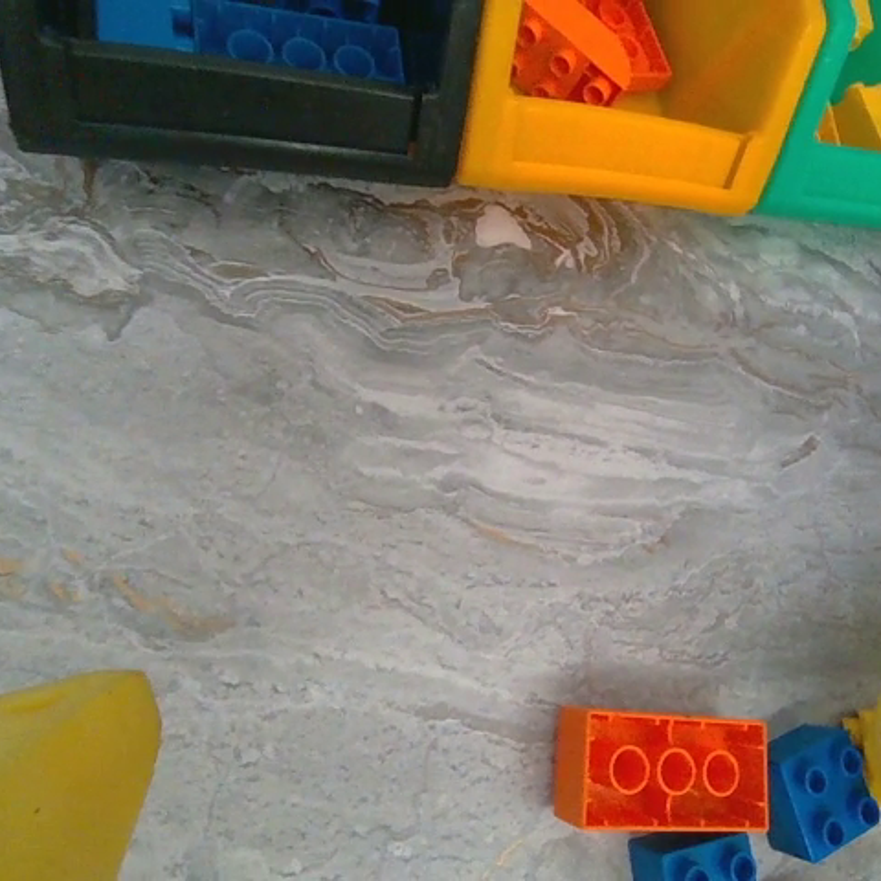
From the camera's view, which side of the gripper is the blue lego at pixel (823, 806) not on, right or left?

Left.

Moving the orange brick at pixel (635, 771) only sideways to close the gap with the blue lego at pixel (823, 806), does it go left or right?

Right.

